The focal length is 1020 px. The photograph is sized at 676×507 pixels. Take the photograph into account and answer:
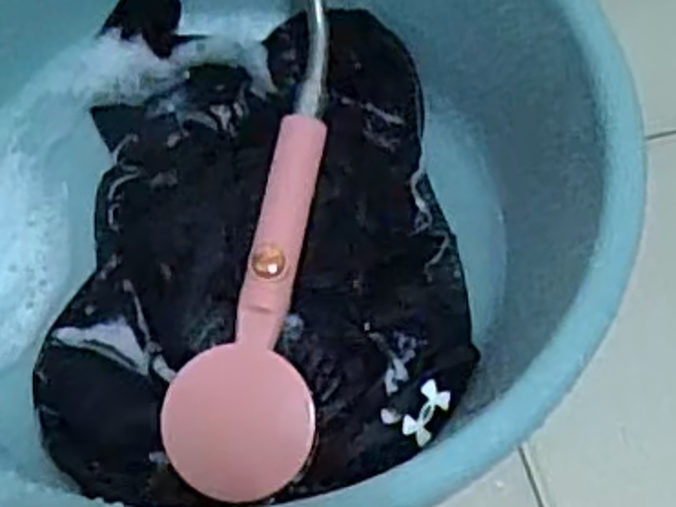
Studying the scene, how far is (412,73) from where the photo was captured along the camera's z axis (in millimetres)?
700

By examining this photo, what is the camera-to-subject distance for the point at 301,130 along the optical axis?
0.639 m

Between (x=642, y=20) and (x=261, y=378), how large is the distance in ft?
1.624

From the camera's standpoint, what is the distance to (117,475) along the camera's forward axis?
0.589 metres

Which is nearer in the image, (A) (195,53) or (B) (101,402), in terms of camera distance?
(B) (101,402)

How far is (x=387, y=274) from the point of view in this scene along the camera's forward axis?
645 mm

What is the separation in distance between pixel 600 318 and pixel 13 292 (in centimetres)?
36.5

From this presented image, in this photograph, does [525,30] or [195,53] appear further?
[195,53]

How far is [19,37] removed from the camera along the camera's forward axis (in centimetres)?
67.9

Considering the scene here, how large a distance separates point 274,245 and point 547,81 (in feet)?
0.611

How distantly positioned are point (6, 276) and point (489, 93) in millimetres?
331

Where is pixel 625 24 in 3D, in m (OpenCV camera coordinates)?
(0.244, -0.195, 0.888)

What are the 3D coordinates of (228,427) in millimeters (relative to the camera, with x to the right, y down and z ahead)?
(-63, 101, 586)

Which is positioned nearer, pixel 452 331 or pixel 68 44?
pixel 452 331

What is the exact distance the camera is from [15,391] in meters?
0.618

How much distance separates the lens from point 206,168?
0.683m

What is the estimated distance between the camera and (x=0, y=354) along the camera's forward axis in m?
0.626

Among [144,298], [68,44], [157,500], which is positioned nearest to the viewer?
[157,500]

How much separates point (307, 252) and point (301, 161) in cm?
5.7

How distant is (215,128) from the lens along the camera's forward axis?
701 mm

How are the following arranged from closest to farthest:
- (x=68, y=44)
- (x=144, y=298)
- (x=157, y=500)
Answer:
1. (x=157, y=500)
2. (x=144, y=298)
3. (x=68, y=44)

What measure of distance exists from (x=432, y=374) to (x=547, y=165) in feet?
0.467

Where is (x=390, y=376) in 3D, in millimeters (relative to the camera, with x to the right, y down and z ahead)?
(31, 74, 617)
